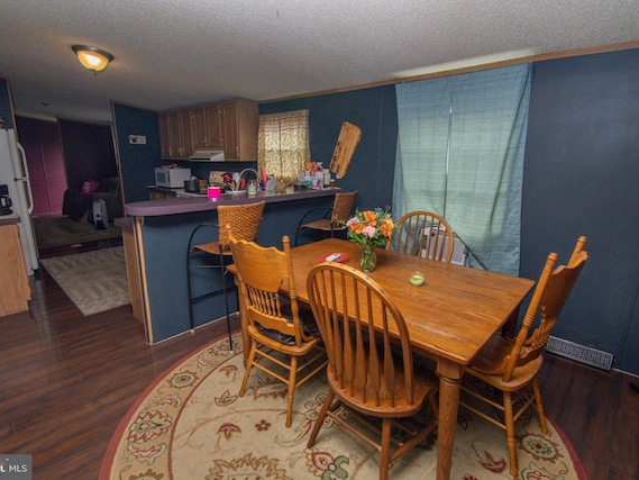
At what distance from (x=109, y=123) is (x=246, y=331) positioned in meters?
7.80

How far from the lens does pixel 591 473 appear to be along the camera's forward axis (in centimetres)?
159

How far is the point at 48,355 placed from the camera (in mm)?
2396

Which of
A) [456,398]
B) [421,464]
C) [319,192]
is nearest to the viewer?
[456,398]

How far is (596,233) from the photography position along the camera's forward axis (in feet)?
7.73

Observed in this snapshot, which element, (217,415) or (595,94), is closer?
(217,415)

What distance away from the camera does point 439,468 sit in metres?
1.36

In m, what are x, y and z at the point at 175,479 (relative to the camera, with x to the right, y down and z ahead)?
(-0.65, 1.08, 1.49)

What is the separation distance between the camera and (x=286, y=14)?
185cm

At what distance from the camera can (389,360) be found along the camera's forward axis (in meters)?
1.25

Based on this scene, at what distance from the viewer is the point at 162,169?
217 inches

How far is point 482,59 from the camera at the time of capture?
8.37 feet

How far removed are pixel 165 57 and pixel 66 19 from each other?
76cm

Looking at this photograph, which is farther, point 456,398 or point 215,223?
point 215,223

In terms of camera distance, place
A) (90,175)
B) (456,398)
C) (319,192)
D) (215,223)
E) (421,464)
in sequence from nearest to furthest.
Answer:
(456,398), (421,464), (215,223), (319,192), (90,175)

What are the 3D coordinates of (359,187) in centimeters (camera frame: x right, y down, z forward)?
(44, -58, 370)

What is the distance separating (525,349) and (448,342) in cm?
49

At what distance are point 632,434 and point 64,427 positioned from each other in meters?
3.05

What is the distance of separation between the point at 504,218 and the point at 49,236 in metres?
6.83

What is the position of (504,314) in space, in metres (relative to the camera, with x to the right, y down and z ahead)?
(0.82, 0.33, 1.49)

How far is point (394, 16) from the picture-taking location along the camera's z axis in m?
1.85

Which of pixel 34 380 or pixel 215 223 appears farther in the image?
pixel 215 223

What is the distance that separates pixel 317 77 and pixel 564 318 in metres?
2.91
